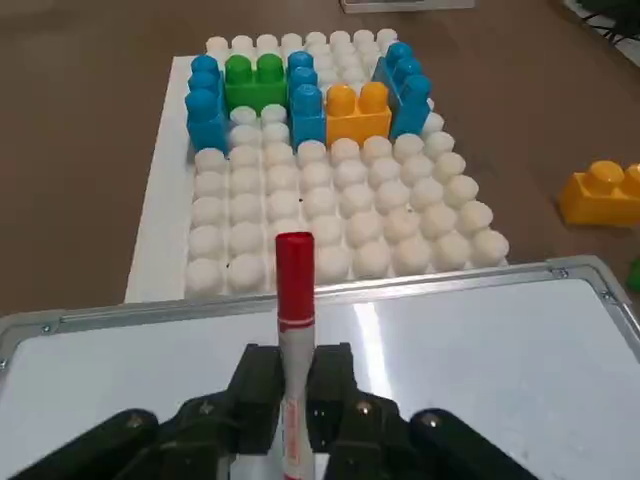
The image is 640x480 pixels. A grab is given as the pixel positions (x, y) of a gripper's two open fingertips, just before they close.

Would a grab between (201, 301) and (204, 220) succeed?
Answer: Yes

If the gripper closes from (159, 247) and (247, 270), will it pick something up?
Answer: No

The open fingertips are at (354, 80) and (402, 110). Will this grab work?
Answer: No

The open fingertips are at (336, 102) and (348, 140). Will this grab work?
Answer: Yes

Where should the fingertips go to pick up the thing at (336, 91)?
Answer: [[290, 100], [305, 147]]

